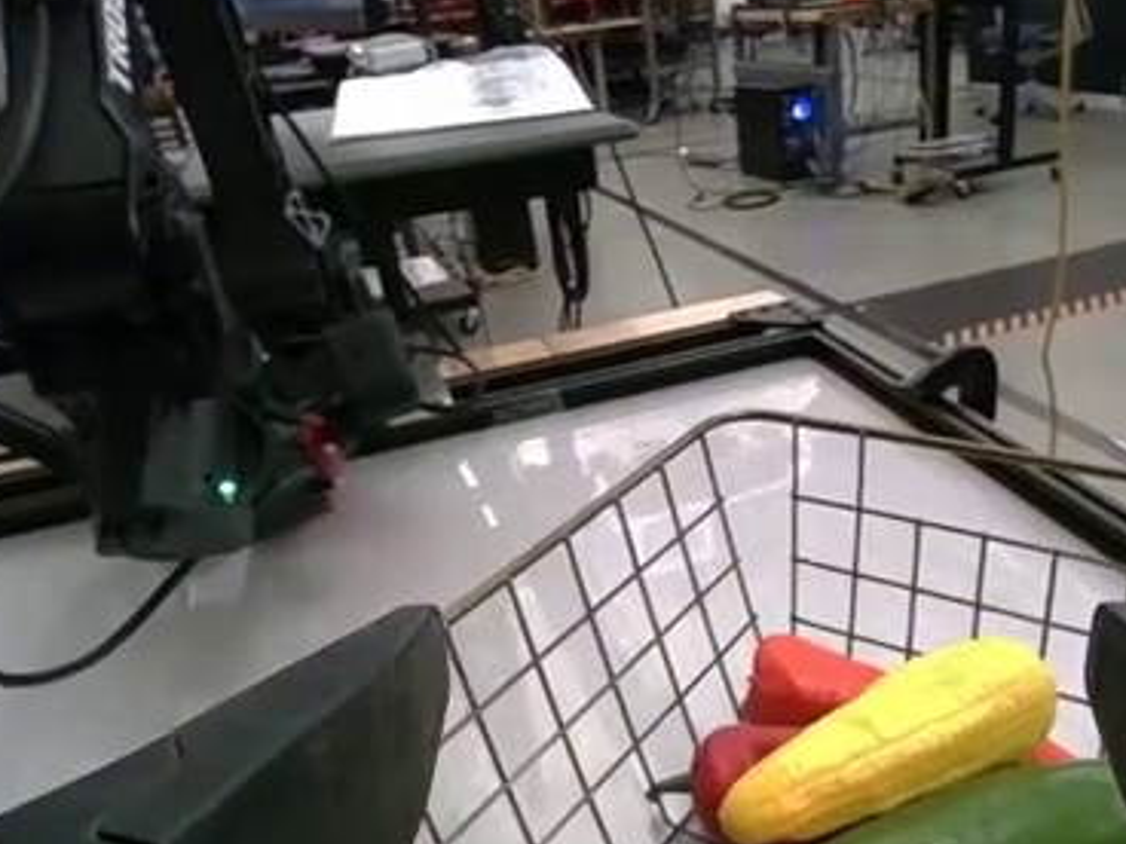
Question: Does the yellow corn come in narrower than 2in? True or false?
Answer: true

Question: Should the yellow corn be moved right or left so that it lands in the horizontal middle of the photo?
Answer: left

